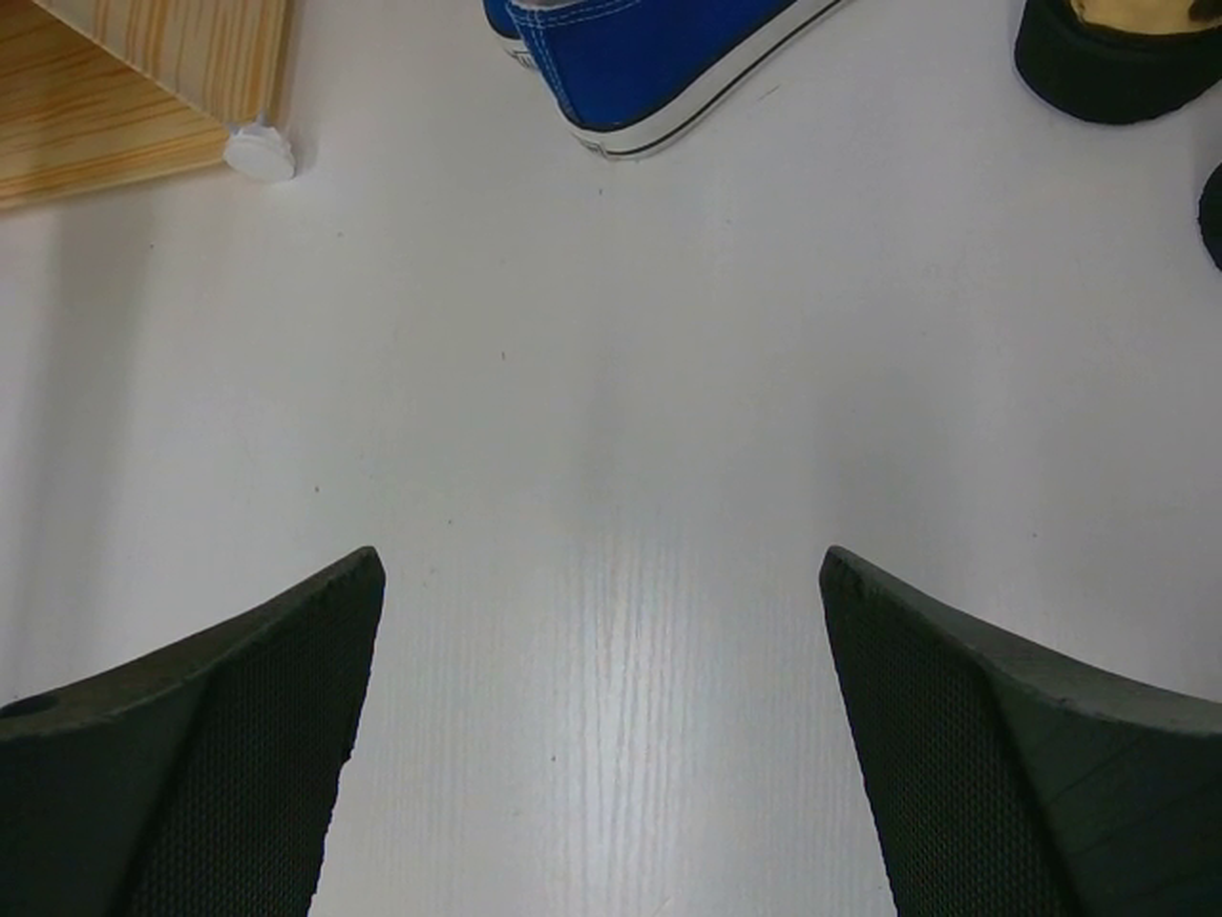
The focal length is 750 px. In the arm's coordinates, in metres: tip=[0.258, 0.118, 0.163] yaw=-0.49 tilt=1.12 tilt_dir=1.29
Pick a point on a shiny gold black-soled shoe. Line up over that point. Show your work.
Shiny gold black-soled shoe: pixel (1110, 62)
Spot straight below the gripper: (752, 591)
Error right in the picture ≈ 0.132 m
Error up in the picture ≈ 0.167 m
Picture right, in the arm's axes = (cos(yaw), sin(yaw)) = (cos(-0.49), sin(-0.49)) = (0.882, -0.471)
Picture up, in the arm's axes = (-sin(yaw), cos(yaw)) = (0.471, 0.882)
Move = error right × picture right + error up × picture up = 0.132 × (0.882, -0.471) + 0.167 × (0.471, 0.882) = (0.195, 0.085) m
New position = tip + move = (0.258, 0.118) + (0.195, 0.085) = (0.453, 0.203) m
Length of the move = √(0.195² + 0.085²) = 0.213 m
Lined up before moving (within 0.02 m)? 0.213 ≥ 0.02, so no
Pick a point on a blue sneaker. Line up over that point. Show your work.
Blue sneaker: pixel (634, 71)
Spot straight below the gripper: (752, 591)
Error right in the picture ≈ -0.029 m
Error up in the picture ≈ 0.205 m
Picture right, in the arm's axes = (cos(yaw), sin(yaw)) = (cos(-0.49), sin(-0.49)) = (0.882, -0.471)
Picture up, in the arm's axes = (-sin(yaw), cos(yaw)) = (0.471, 0.882)
Move = error right × picture right + error up × picture up = -0.029 × (0.882, -0.471) + 0.205 × (0.471, 0.882) = (0.071, 0.194) m
New position = tip + move = (0.258, 0.118) + (0.071, 0.194) = (0.329, 0.312) m
Length of the move = √(0.071² + 0.194²) = 0.207 m
Lined up before moving (within 0.02 m)? 0.207 ≥ 0.02, so no
